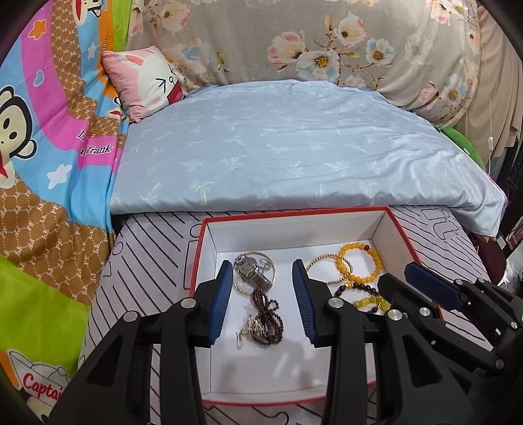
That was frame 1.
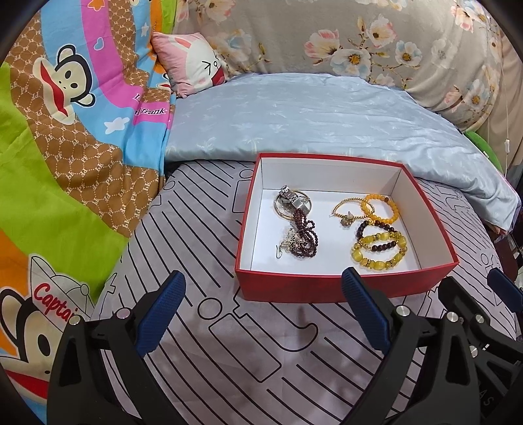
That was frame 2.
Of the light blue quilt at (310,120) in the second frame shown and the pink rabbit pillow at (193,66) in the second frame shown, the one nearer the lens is the light blue quilt.
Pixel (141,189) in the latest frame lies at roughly 33.4 centimetres from the camera.
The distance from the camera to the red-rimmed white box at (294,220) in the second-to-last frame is 22.5 centimetres.
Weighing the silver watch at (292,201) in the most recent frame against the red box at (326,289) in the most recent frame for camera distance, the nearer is the red box.
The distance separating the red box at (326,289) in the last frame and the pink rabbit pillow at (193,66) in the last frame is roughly 89.4 centimetres.
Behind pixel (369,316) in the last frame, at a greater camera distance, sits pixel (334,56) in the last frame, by 67.3 centimetres.
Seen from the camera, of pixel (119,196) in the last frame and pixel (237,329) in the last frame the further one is pixel (119,196) in the last frame.
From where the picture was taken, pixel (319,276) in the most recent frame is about 13.9 centimetres away.
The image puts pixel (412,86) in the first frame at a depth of 67.2 centimetres.
